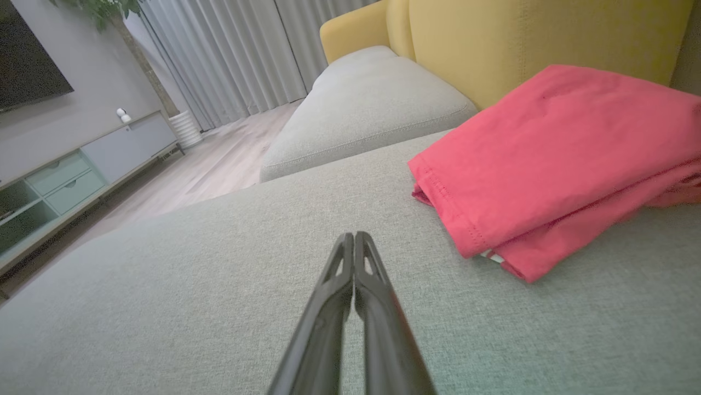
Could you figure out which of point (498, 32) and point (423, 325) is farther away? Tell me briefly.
That's point (498, 32).
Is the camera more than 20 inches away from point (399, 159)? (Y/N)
N
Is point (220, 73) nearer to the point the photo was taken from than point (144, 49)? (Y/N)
N
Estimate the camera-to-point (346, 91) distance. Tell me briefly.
I'd say 36.7 inches.
